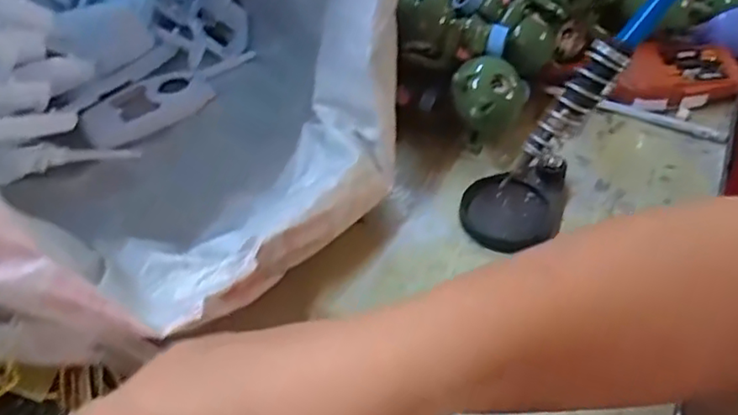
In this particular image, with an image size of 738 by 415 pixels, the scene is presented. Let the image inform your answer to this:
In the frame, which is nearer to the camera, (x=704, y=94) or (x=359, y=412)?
(x=359, y=412)

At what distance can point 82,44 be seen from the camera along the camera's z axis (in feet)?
1.643

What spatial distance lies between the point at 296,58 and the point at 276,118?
75mm

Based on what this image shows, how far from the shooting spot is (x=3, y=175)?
1.459 feet

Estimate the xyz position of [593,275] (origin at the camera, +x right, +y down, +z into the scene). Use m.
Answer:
(0.086, 0.026, 0.236)

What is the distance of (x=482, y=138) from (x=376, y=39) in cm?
12.8

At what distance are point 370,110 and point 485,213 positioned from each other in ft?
0.373

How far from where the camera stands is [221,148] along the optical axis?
51.4 centimetres

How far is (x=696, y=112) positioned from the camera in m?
0.513

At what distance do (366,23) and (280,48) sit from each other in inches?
8.04

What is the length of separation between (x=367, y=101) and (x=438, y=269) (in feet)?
0.409

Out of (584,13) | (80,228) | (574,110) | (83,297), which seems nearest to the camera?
(83,297)

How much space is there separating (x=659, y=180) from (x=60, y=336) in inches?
16.55

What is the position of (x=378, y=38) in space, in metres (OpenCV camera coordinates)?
(0.006, -0.112, 0.408)

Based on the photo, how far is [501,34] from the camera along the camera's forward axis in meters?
0.476

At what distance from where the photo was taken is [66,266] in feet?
0.980

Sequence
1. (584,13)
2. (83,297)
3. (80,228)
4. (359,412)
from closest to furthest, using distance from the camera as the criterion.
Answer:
(359,412)
(83,297)
(80,228)
(584,13)

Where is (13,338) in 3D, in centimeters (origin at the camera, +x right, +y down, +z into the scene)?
(-18.1, 6.6, 31.4)

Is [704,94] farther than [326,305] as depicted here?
Yes

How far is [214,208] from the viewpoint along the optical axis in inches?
18.85

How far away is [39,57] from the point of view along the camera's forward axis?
454mm

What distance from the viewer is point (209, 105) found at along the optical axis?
53.8cm

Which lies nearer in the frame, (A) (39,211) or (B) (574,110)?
(B) (574,110)
